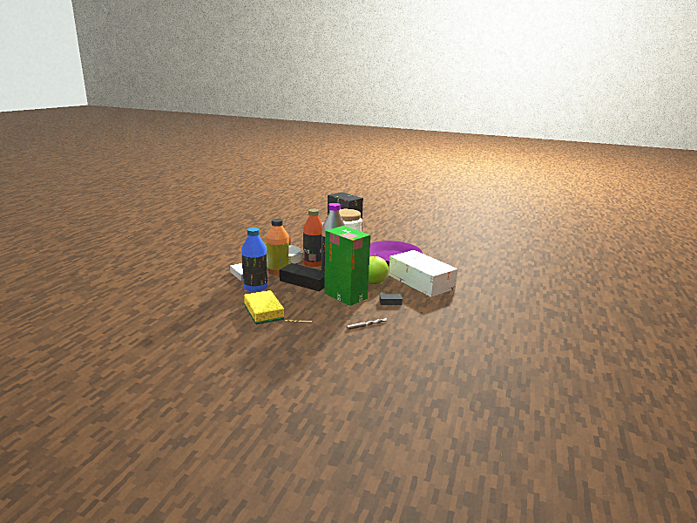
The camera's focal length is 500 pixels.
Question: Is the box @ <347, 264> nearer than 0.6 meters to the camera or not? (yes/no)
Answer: No.

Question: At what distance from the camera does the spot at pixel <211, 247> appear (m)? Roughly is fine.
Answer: The camera is separated from the spot at pixel <211, 247> by 1.6 meters.

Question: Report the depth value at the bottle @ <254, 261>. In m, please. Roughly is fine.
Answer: From the viewpoint of this photo, the bottle @ <254, 261> is 1.3 meters away.

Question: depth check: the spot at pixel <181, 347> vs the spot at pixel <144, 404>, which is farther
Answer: Out of the spot at pixel <181, 347> and the spot at pixel <144, 404>, the one further from the camera is the spot at pixel <181, 347>.

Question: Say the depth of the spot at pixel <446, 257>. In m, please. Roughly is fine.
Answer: The estimated depth of the spot at pixel <446, 257> from the camera is 1.6 meters.

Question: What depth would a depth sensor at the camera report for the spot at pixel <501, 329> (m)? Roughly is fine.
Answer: The camera is separated from the spot at pixel <501, 329> by 1.1 meters.

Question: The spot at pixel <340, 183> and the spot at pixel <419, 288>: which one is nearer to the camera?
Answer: From the camera's viewpoint, the closer of the spot at pixel <340, 183> and the spot at pixel <419, 288> is the spot at pixel <419, 288>.

